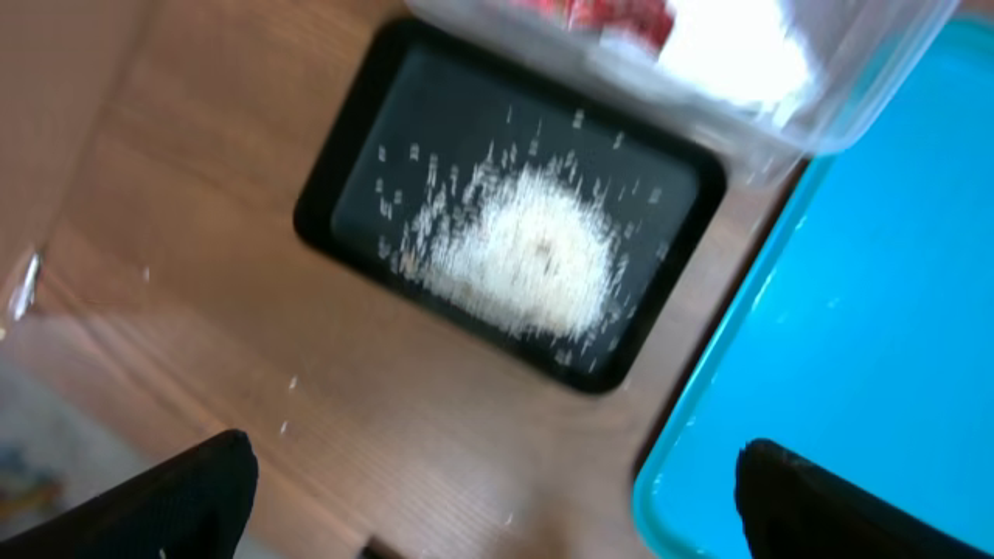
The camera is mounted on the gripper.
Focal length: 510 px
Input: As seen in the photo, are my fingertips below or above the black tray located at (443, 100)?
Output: Below.
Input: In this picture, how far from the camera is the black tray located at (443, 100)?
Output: 390 mm.
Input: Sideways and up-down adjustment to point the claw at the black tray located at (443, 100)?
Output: 43 mm left, 27 mm up.
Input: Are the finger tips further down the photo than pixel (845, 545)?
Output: No.
